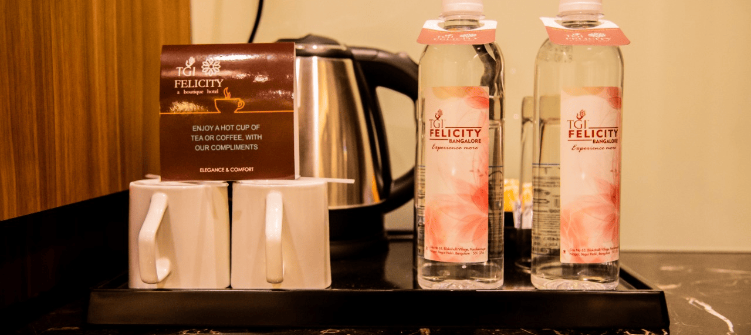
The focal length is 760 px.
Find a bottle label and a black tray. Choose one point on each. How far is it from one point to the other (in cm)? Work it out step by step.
Bottle label: at (457, 174), depth ≈ 57.7 cm
Black tray: at (385, 300), depth ≈ 56.7 cm
Offset across the image ≈ 10.8 cm
Depth offset = 57.7 - 56.7 = 1.0 cm
Distance = sqrt(offset across the image^2 + depth offset^2) = sqrt(10.8^2 + 1.0^2) = 10.8 cm
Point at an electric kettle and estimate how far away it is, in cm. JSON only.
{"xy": [350, 136], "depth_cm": 71.4}
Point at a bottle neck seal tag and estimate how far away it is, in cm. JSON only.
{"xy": [585, 34], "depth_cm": 57.0}
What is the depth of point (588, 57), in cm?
60.9
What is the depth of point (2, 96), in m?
0.521
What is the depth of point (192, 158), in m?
0.585
